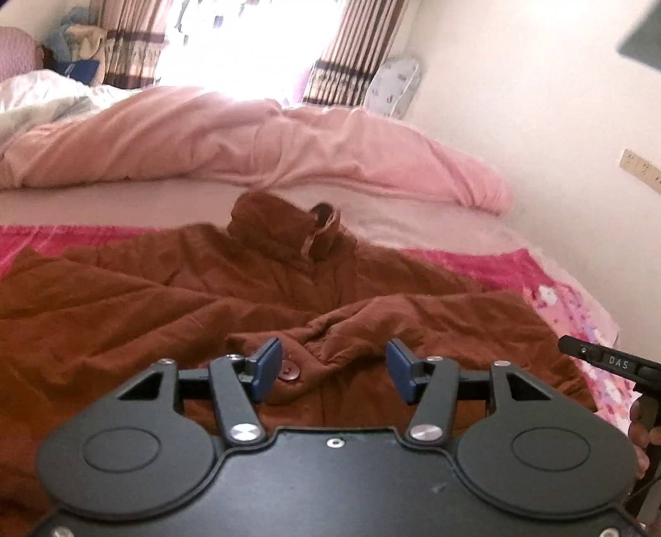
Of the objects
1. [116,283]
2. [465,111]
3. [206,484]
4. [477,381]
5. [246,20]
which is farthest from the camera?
[246,20]

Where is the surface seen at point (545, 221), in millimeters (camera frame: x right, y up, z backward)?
(946, 210, -1167)

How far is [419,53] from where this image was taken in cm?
184.3

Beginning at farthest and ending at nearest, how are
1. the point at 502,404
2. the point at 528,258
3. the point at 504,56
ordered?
the point at 504,56, the point at 528,258, the point at 502,404

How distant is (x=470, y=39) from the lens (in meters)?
1.43

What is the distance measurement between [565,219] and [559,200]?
0.299 feet

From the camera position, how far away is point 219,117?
0.51 m

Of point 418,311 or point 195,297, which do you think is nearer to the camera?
point 195,297

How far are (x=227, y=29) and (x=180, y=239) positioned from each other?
264.5 cm

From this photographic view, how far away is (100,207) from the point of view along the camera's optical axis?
1.195 feet

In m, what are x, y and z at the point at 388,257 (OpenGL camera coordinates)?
(0.058, 0.012, -0.357)

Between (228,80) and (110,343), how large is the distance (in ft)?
8.49

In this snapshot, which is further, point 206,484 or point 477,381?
point 477,381

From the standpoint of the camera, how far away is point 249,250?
0.979 ft

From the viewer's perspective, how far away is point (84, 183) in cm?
40.6

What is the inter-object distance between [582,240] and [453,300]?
1.16 m

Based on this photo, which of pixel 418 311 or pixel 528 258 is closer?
pixel 418 311

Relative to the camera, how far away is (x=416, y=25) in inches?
72.32

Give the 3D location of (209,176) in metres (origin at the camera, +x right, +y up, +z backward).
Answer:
(-0.245, 0.174, -0.535)

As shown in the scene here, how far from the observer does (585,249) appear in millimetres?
991

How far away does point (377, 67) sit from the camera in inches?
77.16

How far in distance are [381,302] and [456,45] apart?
2108 mm

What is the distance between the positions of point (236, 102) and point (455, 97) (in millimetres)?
1607
